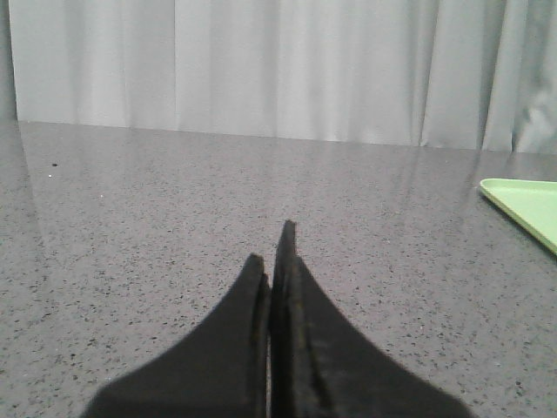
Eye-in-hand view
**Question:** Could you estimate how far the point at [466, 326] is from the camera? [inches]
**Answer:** approximately 10.8 inches

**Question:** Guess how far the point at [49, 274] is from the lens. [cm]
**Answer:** approximately 30.4 centimeters

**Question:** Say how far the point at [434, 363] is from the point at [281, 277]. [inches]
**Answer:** approximately 6.7 inches

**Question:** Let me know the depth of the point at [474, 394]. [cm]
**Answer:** approximately 22.0 centimeters

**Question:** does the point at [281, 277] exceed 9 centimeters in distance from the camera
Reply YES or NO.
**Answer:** YES

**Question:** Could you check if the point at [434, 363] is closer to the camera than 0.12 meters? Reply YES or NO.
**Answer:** NO

